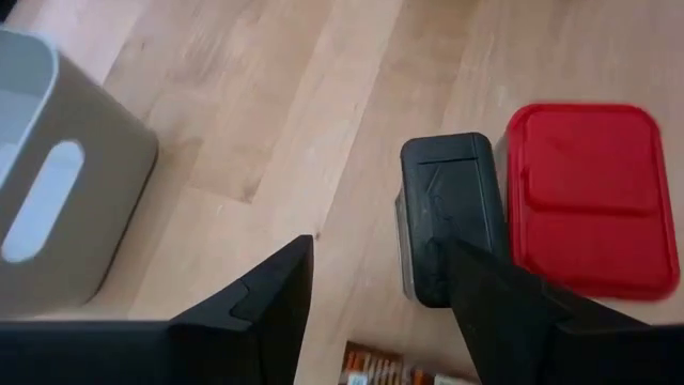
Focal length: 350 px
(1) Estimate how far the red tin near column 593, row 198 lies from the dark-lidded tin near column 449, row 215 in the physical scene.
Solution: 4.5 centimetres
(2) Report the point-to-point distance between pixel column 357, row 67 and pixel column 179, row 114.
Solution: 12.3 centimetres
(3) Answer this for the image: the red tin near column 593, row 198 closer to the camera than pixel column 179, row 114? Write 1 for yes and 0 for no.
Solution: 1
